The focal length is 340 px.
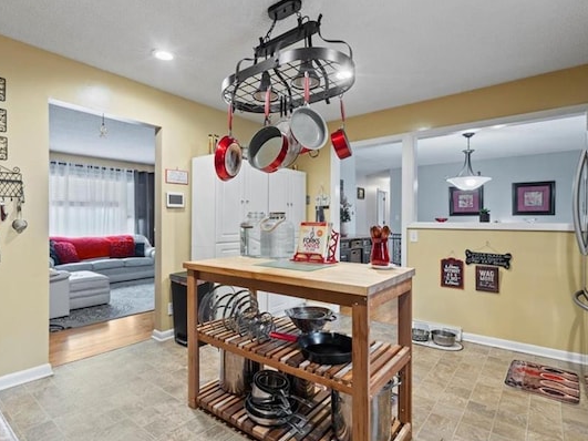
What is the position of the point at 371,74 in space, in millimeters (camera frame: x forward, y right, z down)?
(3029, 662, -1256)

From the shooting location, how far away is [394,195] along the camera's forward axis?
8146mm

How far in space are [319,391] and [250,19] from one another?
2347mm

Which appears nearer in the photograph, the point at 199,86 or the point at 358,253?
the point at 199,86

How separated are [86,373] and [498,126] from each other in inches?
162

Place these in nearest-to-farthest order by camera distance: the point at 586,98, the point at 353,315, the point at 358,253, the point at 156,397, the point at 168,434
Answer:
the point at 353,315
the point at 168,434
the point at 156,397
the point at 586,98
the point at 358,253

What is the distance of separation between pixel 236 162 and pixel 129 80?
184cm

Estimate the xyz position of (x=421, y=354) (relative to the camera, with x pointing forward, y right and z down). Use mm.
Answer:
(3060, 1108, 1169)

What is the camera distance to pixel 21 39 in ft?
7.67

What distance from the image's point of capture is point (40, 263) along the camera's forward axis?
250cm

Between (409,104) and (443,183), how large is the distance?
13.6ft

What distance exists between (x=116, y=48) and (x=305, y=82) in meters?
1.70

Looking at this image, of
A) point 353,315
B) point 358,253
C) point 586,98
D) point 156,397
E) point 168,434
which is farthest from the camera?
point 358,253

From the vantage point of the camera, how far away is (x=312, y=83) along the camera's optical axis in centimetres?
189

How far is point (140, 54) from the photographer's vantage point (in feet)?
8.49

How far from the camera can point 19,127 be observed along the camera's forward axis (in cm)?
237

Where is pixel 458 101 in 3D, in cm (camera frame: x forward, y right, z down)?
(348, 161, -116)

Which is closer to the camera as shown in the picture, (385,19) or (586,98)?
(385,19)

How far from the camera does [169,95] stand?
11.1 feet

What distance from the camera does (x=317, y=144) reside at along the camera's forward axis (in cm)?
174

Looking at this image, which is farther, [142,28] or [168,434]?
[142,28]

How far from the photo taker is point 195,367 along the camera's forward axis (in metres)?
2.06

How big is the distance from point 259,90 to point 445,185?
6452 millimetres
